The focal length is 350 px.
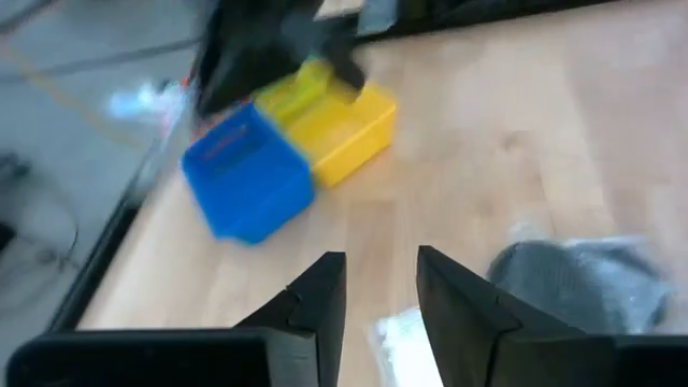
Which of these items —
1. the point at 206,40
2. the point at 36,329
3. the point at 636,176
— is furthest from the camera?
the point at 36,329

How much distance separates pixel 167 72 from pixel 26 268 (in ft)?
5.088

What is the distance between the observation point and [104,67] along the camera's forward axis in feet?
9.604

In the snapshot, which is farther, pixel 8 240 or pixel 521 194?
pixel 8 240

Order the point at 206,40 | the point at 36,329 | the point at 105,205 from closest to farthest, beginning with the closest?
the point at 206,40 < the point at 36,329 < the point at 105,205

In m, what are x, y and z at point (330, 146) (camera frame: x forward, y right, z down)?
(0.436, -0.020, -0.063)

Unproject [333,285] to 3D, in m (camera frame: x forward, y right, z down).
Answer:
(0.078, -0.003, 0.020)

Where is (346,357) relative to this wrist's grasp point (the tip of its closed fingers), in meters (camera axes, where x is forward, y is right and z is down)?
(0.182, -0.010, 0.116)

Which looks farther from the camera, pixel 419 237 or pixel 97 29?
pixel 97 29

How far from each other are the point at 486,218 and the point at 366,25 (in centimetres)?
36.6

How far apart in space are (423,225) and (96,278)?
0.383 meters

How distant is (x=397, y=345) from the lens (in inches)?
10.82

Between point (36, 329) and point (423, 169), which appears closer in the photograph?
point (423, 169)

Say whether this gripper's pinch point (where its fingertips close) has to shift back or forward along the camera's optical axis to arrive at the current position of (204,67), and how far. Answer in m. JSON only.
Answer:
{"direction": "forward", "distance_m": 0.138}

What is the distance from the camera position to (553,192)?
0.321 meters

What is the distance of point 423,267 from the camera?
0.320ft

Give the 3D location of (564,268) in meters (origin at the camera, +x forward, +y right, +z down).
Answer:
(0.260, 0.164, 0.054)

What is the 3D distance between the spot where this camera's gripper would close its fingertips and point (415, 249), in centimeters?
22.7

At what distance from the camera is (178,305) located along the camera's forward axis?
1.202 ft

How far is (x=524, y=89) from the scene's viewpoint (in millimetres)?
402

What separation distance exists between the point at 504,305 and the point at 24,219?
266.6 centimetres

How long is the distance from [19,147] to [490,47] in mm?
3240

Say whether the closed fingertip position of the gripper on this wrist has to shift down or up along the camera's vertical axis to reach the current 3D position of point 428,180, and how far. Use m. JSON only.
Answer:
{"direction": "up", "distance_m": 0.037}

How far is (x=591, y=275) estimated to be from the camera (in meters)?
0.254

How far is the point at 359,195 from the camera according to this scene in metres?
0.381

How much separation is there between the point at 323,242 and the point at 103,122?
2.669m

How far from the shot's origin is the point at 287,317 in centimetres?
6.3
